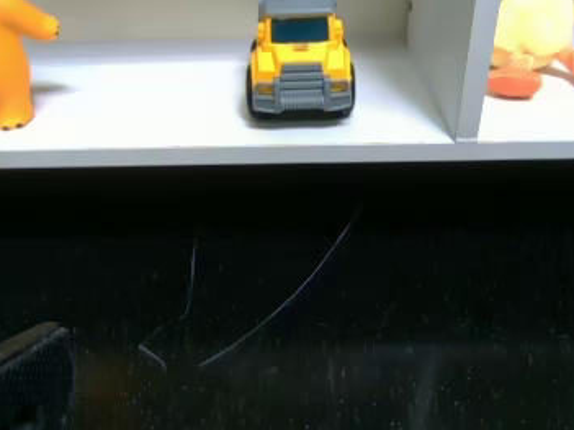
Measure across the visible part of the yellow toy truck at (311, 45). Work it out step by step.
Physical size ≈ 5.2 cm
Endpoints: (252, 45), (345, 45)
Size in the image = 345 - 252 = 93 px
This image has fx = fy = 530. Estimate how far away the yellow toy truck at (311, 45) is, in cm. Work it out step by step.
Distance = focal length · physical size / size in the image = 530 · 5.2 / 93 = 29.6 cm
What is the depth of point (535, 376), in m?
0.272
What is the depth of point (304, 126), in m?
0.313
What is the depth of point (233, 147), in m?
0.296
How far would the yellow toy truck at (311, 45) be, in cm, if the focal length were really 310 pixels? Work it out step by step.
Distance = focal length · physical size / size in the image = 310 · 5.2 / 93 = 17.3 cm
